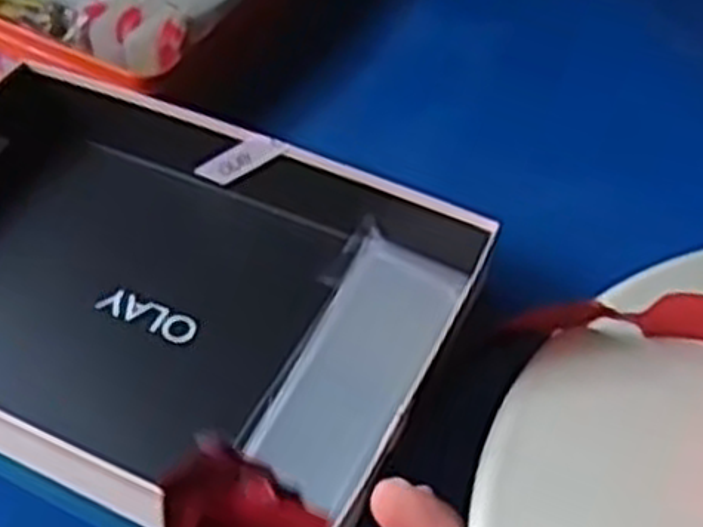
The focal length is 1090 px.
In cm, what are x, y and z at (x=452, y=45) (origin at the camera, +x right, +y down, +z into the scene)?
(6.6, -14.7, 76.2)

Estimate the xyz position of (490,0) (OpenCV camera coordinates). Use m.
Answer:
(0.095, -0.184, 0.796)

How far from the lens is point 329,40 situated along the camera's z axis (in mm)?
735

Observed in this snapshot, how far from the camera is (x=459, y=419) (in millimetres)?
533

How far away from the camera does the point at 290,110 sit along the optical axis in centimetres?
69.1

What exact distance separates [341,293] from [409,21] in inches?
10.02

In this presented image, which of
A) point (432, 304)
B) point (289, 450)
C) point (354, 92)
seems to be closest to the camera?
point (289, 450)

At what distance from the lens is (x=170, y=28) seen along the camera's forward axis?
2.136 feet

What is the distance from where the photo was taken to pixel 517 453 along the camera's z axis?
1.690 feet

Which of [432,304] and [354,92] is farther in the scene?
[354,92]

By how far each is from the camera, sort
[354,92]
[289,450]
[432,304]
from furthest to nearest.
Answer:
[354,92], [432,304], [289,450]

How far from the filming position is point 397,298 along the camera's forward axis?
0.59 metres

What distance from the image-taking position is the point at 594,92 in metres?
0.76

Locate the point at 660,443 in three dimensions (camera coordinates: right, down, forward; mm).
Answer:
(139, 83, 517)

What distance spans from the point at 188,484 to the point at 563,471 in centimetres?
24.3

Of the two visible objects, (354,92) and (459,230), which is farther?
(354,92)

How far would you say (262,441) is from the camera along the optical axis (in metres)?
0.53

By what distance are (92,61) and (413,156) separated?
0.684 feet

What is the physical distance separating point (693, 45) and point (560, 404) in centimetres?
35.6

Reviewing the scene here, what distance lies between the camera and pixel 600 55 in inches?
30.60

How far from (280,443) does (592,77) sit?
0.37 meters

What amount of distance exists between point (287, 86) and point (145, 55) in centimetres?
9.8
